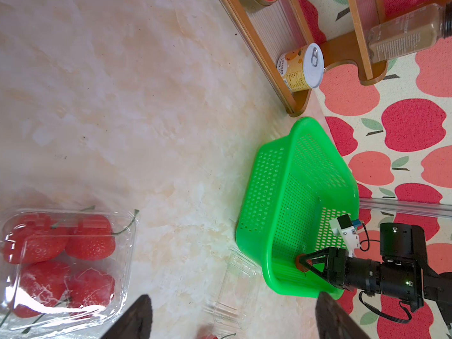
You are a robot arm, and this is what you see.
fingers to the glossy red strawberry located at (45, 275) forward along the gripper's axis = 6.0 cm.
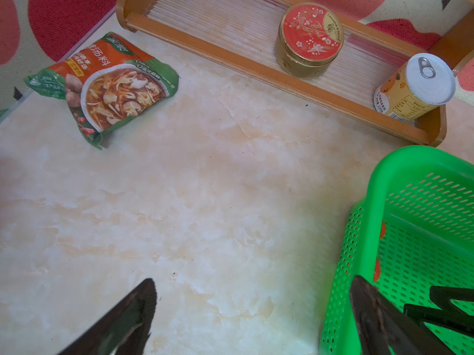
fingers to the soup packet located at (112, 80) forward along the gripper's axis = 21.4 cm.
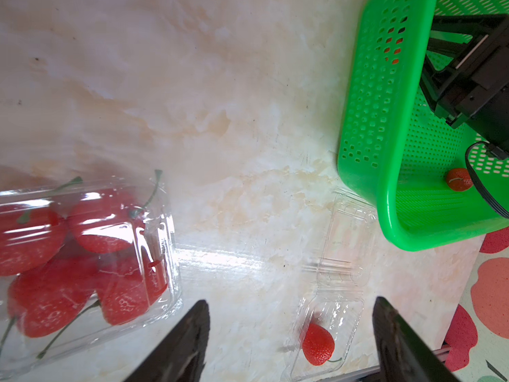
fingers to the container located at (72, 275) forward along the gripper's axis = 3.3 cm.
